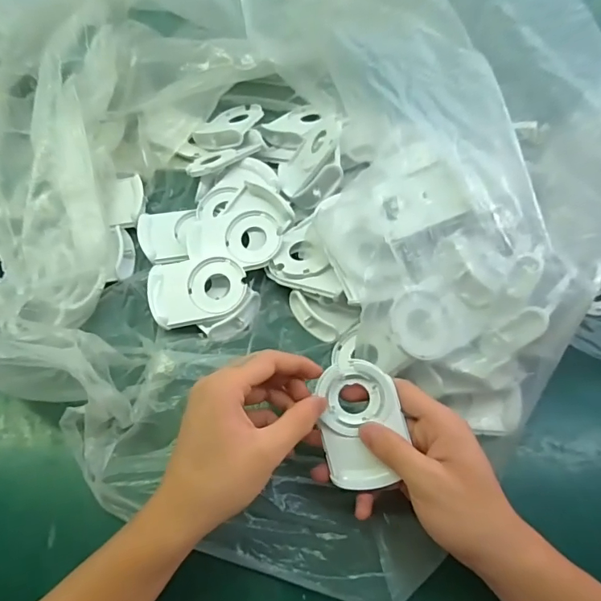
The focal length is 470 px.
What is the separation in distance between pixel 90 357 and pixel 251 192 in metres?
0.209

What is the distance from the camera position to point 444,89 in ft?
1.362

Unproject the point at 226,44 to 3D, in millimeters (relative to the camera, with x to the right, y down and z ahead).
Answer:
(-82, -269, 512)

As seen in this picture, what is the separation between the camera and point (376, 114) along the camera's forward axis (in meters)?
0.407

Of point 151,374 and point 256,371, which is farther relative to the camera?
point 151,374

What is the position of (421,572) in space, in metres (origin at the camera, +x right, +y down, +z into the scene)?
(0.081, 0.188, 0.319)

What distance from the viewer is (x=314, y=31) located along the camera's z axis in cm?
55.7

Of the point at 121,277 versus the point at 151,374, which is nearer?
the point at 151,374

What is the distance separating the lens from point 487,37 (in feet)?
1.553

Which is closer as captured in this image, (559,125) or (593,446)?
(593,446)

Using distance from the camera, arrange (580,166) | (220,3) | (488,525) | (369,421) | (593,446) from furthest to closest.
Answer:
(220,3) → (580,166) → (593,446) → (369,421) → (488,525)

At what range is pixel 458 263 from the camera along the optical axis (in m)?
0.356

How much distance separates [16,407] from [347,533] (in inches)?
11.13

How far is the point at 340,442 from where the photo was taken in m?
0.319

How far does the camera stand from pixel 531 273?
0.340 metres

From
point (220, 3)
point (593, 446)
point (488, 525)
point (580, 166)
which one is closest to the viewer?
point (488, 525)

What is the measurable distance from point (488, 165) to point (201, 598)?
0.379 metres

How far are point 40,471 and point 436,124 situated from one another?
412 millimetres

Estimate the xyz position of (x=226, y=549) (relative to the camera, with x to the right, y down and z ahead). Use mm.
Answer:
(-54, 176, 315)

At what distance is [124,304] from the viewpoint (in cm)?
40.9

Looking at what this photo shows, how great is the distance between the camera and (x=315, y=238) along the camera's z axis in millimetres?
410

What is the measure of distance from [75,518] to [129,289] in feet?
0.633

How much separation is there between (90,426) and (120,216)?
0.209 metres
